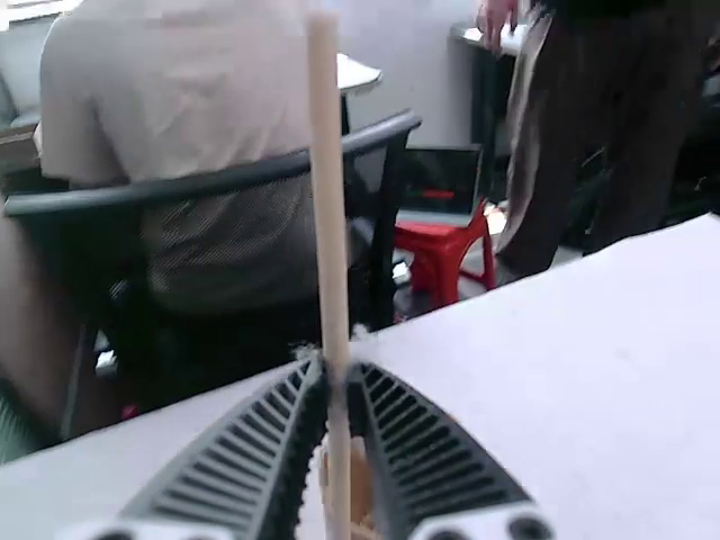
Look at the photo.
Question: How far away does point x=561, y=60 sit from the point where this was shot?
Answer: 1.21 m

Question: Guess how far point x=446, y=345 is from the lens.
Answer: 0.57 m

Question: the depth at point x=455, y=380?
Answer: 0.52 m

Question: Guess how far point x=458, y=77 is from the lens.
Answer: 2.28 m

